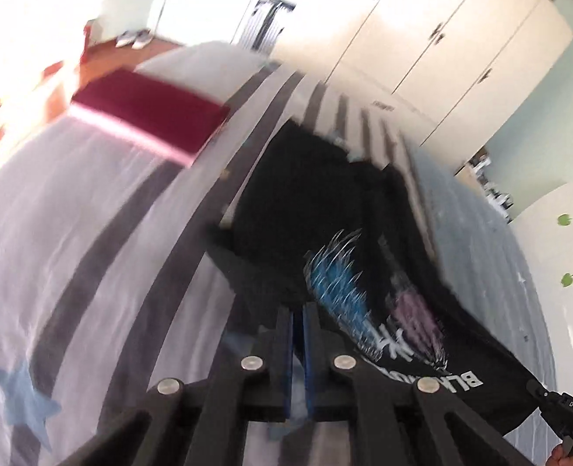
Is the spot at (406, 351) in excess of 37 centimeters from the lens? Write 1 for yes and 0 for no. 0
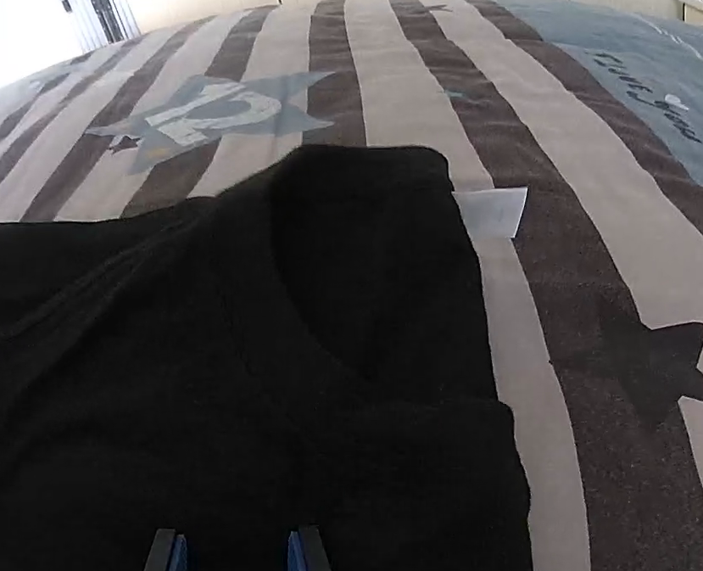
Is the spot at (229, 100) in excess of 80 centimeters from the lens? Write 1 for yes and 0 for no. 0
